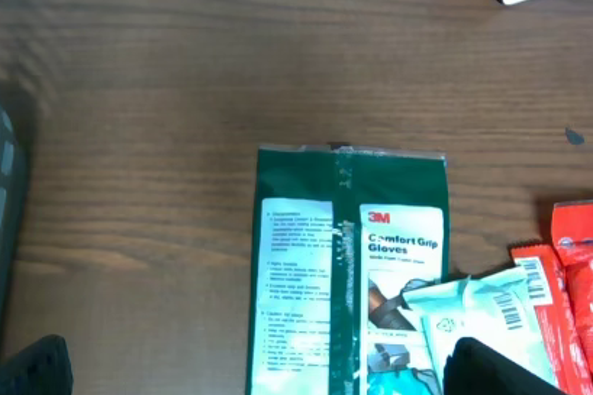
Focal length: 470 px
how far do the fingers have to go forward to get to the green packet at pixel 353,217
Roughly 0.222 m.

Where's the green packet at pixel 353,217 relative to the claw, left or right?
Right.

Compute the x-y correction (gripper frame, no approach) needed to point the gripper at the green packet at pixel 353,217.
0.070 m to the right and 0.088 m down.

